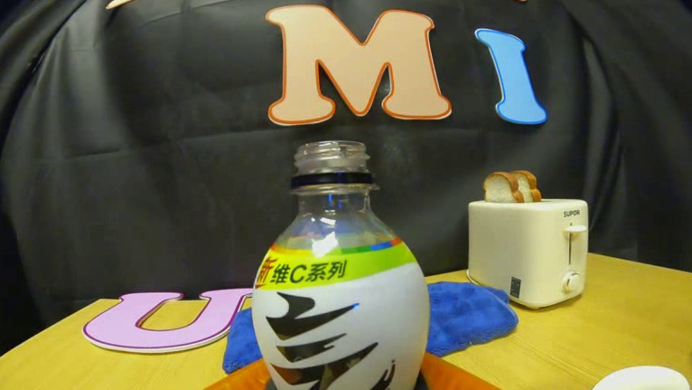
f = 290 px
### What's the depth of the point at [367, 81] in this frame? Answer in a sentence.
I'd say 0.605 meters.

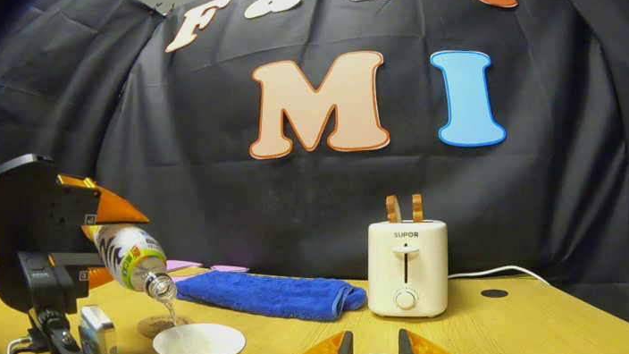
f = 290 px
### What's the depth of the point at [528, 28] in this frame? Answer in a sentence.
I'd say 0.604 meters.

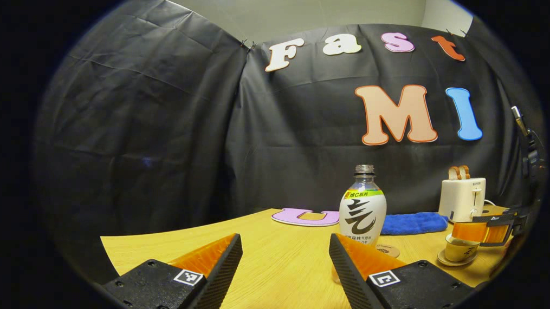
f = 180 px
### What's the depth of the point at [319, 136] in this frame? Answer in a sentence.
I'd say 0.900 meters.

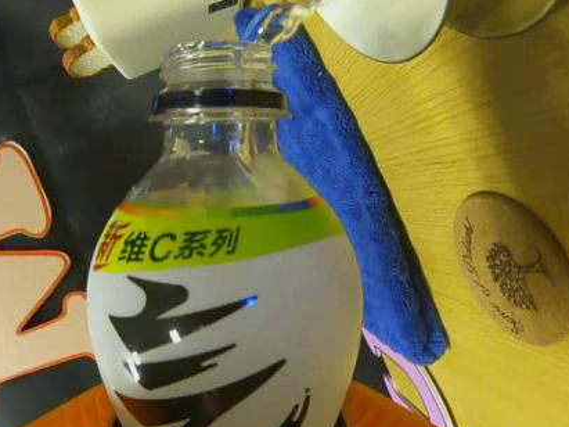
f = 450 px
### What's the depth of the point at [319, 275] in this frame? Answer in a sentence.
I'd say 0.091 meters.

